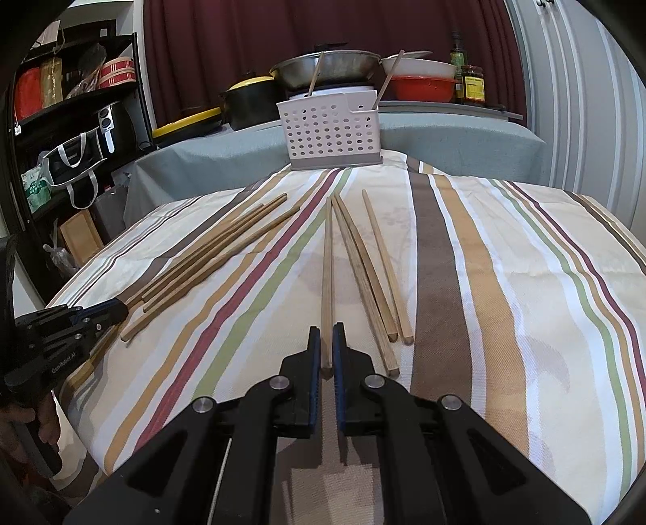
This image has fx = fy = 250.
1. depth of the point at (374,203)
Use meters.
~0.279 meters
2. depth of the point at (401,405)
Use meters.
~0.061 meters
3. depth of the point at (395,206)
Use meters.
~0.266 meters
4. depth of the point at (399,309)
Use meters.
~0.142 meters
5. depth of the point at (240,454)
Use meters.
~0.043 meters
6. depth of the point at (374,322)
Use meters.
~0.138 meters
